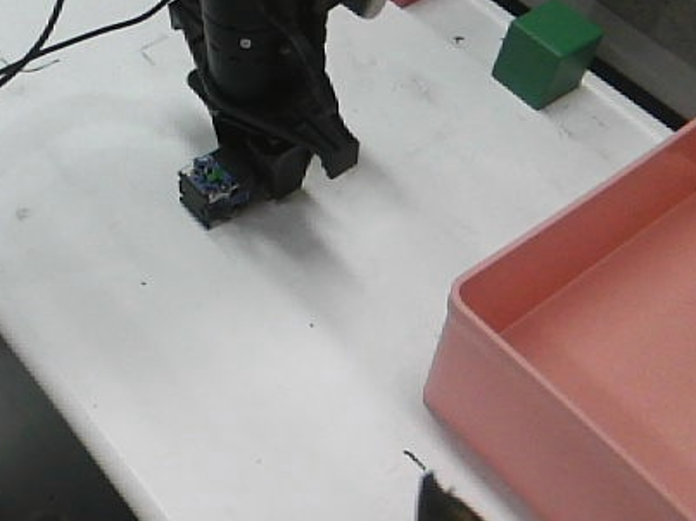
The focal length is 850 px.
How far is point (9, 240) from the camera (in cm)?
52.8
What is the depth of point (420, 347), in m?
0.507
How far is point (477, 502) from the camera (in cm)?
45.5
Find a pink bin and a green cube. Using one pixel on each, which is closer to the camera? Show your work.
Pink bin: pixel (610, 368), depth ≈ 50.0 cm
Green cube: pixel (550, 45), depth ≈ 58.8 cm
Compare the depths: 50.0 < 58.8
Closer to the camera: pink bin
